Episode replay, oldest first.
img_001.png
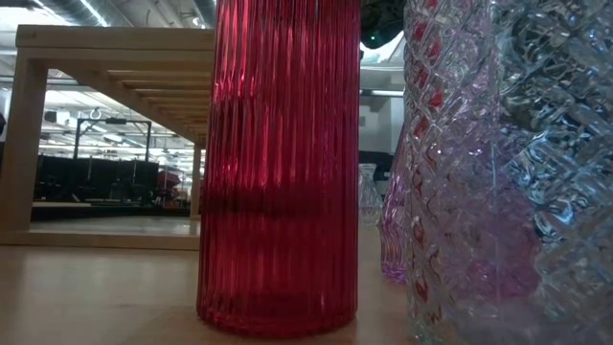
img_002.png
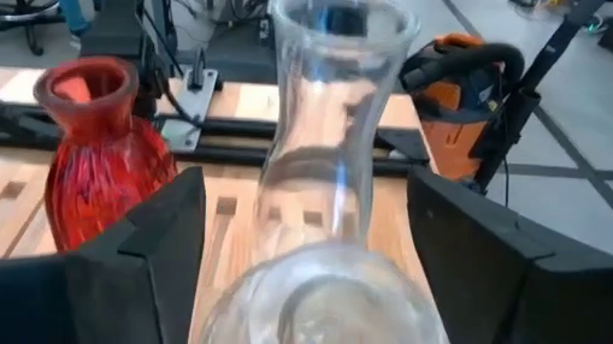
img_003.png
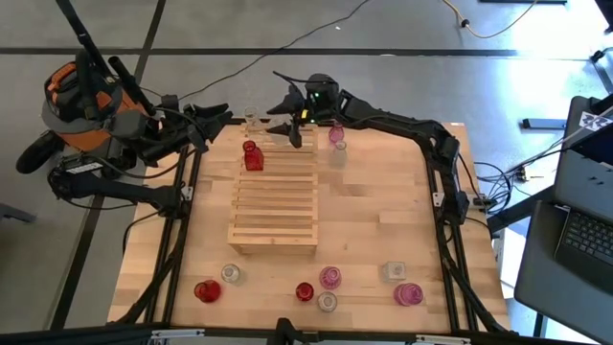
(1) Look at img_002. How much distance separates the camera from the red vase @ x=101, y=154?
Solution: 15.5 centimeters
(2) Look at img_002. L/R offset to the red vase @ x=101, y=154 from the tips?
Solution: Left 7.7 centimeters
